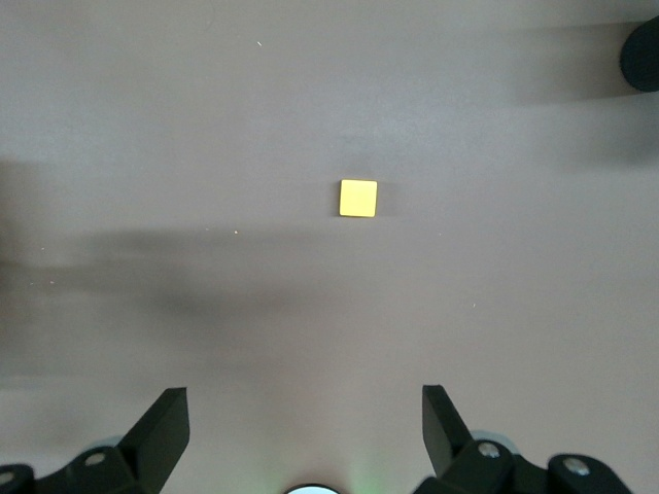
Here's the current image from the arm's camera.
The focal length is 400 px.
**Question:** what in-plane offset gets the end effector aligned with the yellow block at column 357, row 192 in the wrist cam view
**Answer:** 51 mm right / 91 mm up

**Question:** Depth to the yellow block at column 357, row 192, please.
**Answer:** 557 mm

